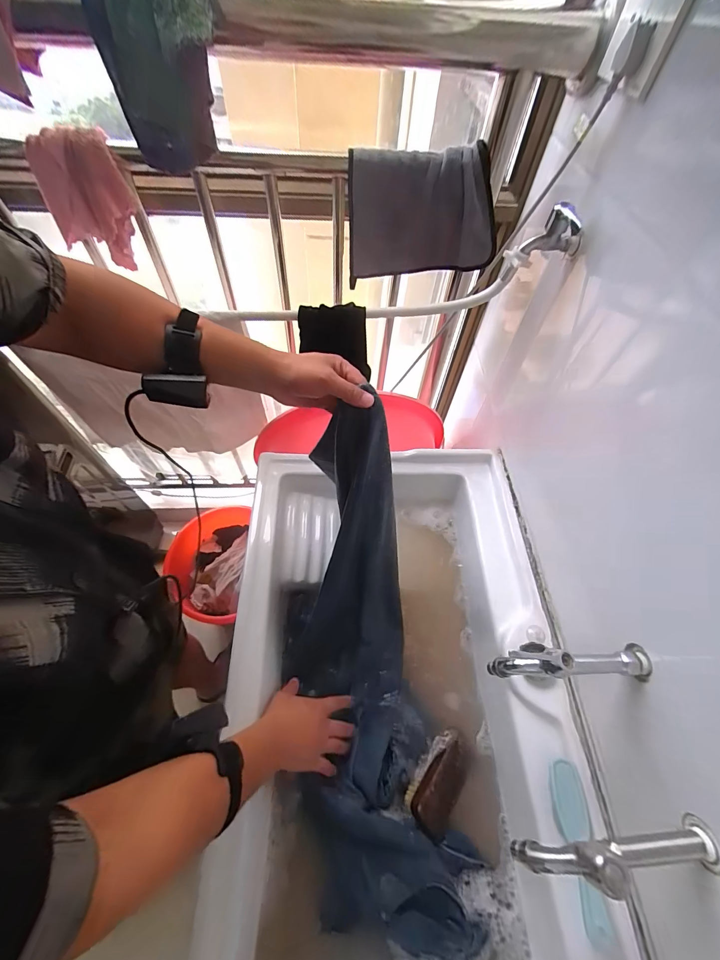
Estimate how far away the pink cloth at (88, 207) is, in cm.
59.6
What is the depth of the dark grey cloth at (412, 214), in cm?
70.3
